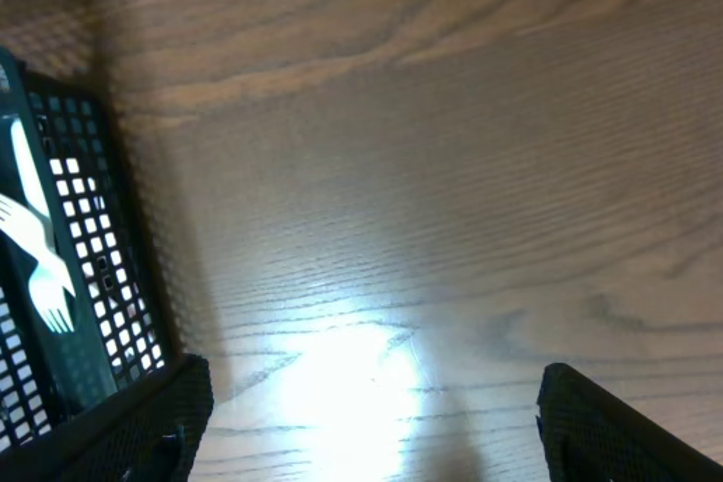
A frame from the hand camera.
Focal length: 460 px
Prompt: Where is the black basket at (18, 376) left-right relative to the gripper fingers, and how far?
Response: To line the gripper up with the black basket at (18, 376), it needs to move 26 cm left.

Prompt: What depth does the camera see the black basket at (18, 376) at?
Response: From the lens, the black basket at (18, 376) is about 33 cm away.

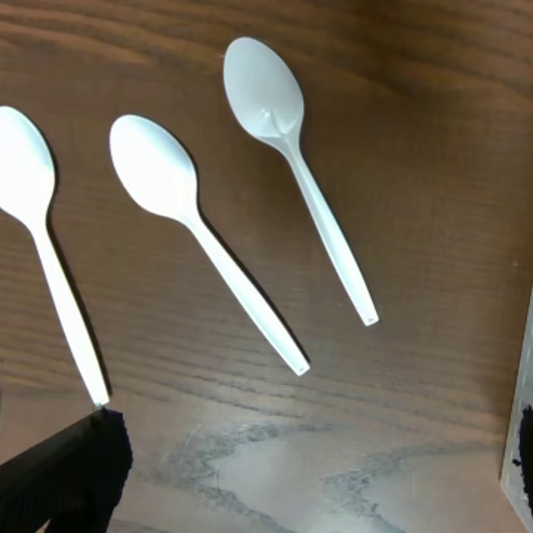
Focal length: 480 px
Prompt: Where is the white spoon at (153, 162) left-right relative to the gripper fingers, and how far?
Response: To line the gripper up with the white spoon at (153, 162), it needs to move 9 cm left.

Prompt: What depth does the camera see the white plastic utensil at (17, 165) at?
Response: From the lens, the white plastic utensil at (17, 165) is about 25 cm away.

